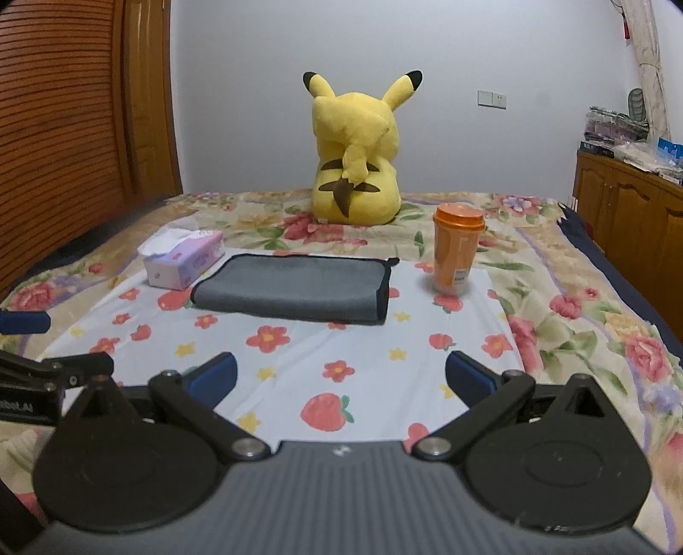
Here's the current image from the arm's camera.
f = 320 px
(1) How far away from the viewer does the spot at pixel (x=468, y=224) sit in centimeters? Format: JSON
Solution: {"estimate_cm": 41.7}
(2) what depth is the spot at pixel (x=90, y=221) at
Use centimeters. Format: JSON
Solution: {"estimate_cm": 73.0}
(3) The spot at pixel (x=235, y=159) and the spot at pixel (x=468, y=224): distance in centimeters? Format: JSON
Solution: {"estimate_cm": 172.7}
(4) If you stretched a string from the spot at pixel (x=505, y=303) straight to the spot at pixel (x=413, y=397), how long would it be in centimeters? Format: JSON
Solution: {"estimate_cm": 26.8}
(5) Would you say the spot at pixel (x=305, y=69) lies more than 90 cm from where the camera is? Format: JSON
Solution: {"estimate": true}
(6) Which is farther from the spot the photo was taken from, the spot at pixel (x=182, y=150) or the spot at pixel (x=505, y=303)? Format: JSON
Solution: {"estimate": "spot at pixel (x=182, y=150)"}
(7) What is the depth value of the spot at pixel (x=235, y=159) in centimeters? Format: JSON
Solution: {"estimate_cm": 176.9}
